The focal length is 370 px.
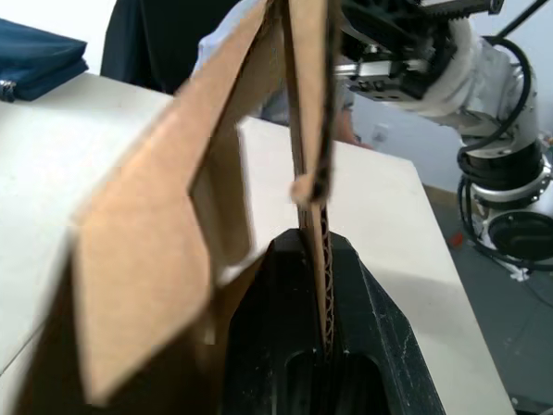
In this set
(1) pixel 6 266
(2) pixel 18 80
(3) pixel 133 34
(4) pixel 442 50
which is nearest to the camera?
(4) pixel 442 50

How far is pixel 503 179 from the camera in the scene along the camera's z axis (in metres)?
0.305

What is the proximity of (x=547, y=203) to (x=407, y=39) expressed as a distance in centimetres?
22.1

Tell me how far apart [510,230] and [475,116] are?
13.4 centimetres

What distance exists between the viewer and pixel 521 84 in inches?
10.09

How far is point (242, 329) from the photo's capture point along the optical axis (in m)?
0.062

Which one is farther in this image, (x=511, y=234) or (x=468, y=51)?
(x=511, y=234)

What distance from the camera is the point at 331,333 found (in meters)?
0.061

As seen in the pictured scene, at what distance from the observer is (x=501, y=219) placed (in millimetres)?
327

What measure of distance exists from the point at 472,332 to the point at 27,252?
40.7cm

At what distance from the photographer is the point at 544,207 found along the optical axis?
1.009 feet

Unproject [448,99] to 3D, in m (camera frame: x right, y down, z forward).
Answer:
(0.106, -0.066, 0.225)

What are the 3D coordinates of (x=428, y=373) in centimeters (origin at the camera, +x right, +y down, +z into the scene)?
(2.5, 2.7, 6.0)

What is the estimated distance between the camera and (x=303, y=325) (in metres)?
0.061

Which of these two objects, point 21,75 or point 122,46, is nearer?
point 21,75

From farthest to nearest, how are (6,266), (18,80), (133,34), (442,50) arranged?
1. (133,34)
2. (18,80)
3. (6,266)
4. (442,50)

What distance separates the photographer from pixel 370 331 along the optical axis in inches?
2.39

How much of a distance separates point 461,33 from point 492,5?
0.036m

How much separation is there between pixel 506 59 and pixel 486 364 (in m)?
0.251

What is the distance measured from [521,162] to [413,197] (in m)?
0.288

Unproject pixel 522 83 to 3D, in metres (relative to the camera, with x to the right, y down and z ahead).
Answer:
(0.171, -0.086, 0.255)

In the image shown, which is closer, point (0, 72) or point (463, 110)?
point (463, 110)

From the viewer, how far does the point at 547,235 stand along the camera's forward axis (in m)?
0.316
